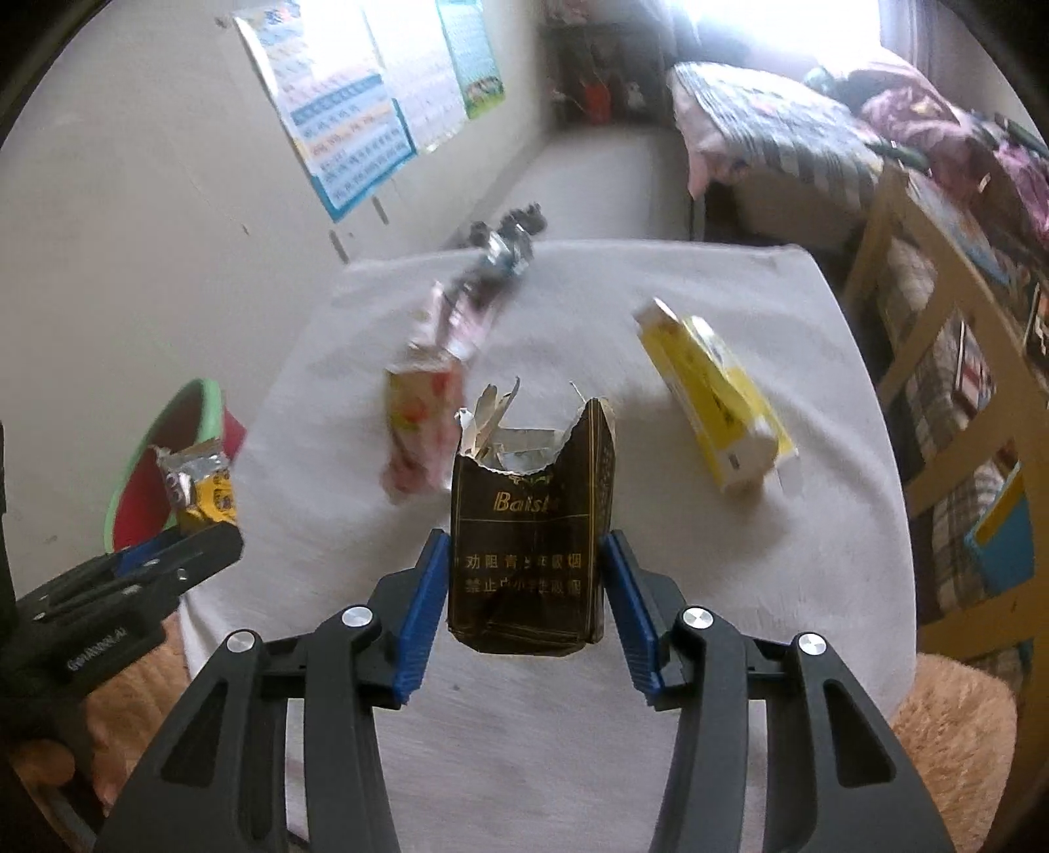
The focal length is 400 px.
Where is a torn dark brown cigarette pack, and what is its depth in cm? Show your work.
Location: (532, 499)
Opposite edges: (451, 514), (609, 525)
Size in pixels = √((609 - 451)² + (525 - 514)²) = 158 px
Real size ≈ 4.6 cm
Depth = focal length × real size / size in pixels = 400 × 4.6 / 158 = 11.6 cm
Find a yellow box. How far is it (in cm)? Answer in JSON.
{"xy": [715, 401], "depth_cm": 19.7}
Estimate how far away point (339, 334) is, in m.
0.364
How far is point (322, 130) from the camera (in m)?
0.578
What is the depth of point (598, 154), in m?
1.547
